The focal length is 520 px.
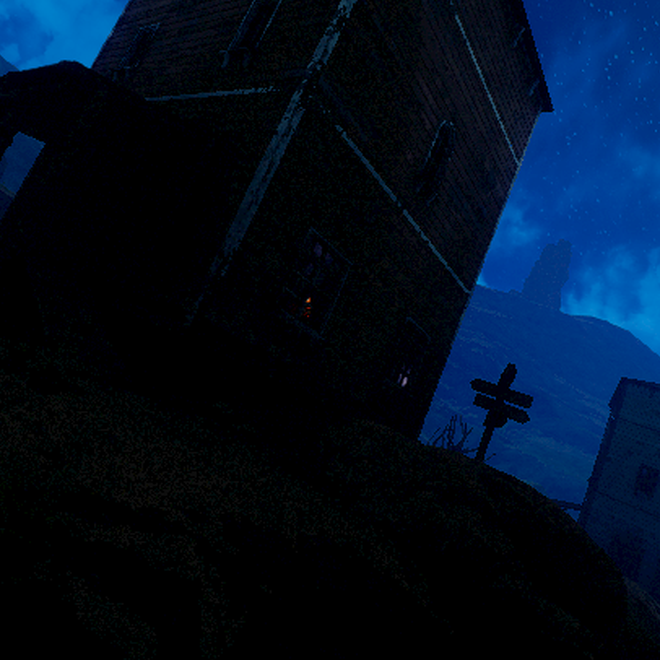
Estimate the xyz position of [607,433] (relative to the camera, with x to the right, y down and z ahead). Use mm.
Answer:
(16224, 5913, 32080)

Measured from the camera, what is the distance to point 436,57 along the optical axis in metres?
10.1

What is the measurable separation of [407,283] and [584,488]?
85032mm

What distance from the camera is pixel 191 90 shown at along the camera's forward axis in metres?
9.40

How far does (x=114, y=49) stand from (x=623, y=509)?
2972 centimetres

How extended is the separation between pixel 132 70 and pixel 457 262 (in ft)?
28.9

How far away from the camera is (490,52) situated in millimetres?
11729

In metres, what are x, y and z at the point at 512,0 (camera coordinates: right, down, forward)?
(4.27, -7.72, 11.84)

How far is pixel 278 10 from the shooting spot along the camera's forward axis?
28.8 feet

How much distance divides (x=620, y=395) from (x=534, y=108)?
21310 millimetres

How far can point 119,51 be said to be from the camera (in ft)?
39.1

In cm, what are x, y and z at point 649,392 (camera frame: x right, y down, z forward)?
(1668, 314, 2856)

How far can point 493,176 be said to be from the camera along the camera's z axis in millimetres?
13366

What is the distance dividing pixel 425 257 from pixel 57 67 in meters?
7.87

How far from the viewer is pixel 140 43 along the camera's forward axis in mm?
11665

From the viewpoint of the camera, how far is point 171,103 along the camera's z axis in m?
9.58

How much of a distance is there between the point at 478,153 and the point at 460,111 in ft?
4.72

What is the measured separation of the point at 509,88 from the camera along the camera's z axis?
12.9 m
